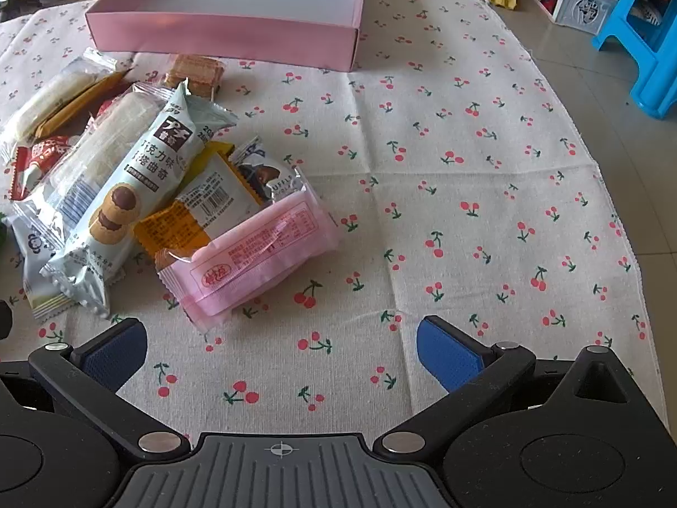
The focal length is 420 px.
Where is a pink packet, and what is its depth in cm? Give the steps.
Pixel: (255, 255)
Opposite edges: (180, 303), (326, 212)
Span in pixels = √((326 - 180)² + (303 - 212)²) = 172 px
True span ≈ 9.3 cm
Distance = focal length · true span / span in pixels = 420 · 9.3 / 172 = 22.7 cm
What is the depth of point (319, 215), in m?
0.23
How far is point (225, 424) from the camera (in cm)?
19.0
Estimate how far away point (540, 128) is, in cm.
29.4
